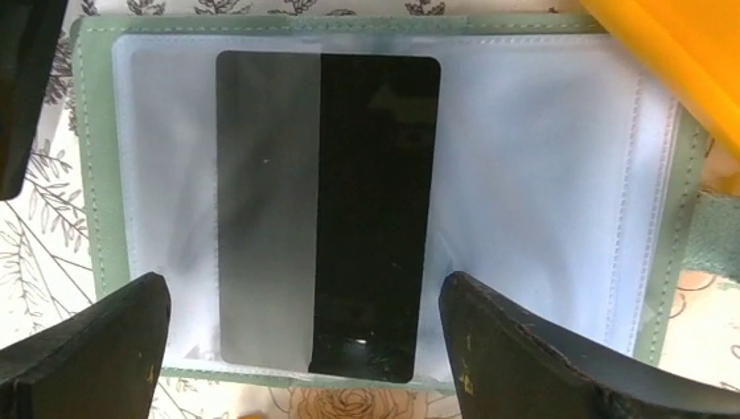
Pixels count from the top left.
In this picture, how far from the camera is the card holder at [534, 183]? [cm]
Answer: 15.1 centimeters.
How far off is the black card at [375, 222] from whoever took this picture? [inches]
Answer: 6.0 inches.
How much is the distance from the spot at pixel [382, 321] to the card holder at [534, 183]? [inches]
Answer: 2.1 inches.
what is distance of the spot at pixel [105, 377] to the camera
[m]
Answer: 0.099 meters.
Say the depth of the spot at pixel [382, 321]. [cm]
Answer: 16.0 centimeters.
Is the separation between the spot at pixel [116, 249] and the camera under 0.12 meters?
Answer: No.
